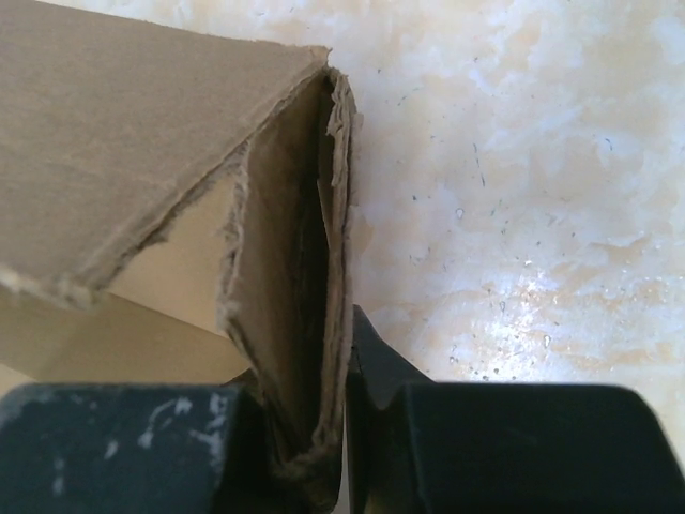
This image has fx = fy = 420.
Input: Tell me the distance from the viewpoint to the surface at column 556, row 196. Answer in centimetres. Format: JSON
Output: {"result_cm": 22.3}
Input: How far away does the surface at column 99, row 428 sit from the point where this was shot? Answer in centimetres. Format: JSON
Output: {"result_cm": 3.1}
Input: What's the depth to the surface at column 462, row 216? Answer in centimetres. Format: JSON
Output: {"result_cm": 23.4}
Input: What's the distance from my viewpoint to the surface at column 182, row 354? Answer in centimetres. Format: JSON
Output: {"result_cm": 24.3}
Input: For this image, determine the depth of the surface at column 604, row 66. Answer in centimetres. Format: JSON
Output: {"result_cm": 21.5}
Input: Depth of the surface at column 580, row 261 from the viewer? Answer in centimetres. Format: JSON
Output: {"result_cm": 22.3}
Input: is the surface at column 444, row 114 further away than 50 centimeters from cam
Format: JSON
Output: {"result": false}
